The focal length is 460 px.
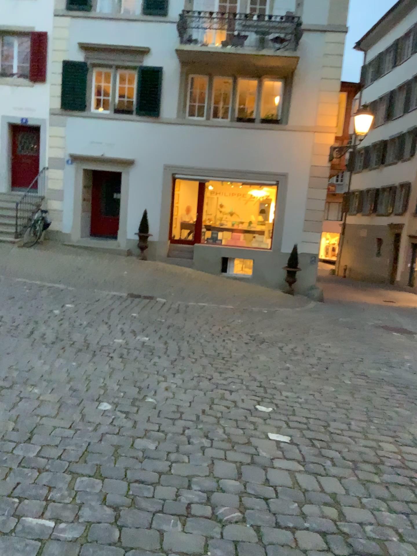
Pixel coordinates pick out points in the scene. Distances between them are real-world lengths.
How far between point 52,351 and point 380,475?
285cm

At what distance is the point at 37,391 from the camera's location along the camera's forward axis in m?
3.26

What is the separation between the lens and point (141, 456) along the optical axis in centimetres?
259

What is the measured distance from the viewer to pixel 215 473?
253cm

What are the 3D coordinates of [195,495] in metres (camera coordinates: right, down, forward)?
(-0.06, 1.11, 2.30)

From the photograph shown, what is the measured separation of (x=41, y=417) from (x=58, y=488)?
78 cm

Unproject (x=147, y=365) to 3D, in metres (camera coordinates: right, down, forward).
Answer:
(-0.56, 0.87, 4.33)

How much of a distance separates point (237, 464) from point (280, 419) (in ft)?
2.94

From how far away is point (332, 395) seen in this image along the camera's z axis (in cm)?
426

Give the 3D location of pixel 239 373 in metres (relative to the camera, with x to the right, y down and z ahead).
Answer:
(0.30, 0.99, 4.51)

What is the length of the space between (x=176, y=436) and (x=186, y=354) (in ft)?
6.57

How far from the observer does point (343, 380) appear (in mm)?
4801

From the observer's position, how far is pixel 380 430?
3605 millimetres

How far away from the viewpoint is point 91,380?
3.66 m

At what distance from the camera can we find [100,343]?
15.5ft

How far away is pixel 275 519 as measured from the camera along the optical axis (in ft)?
7.27
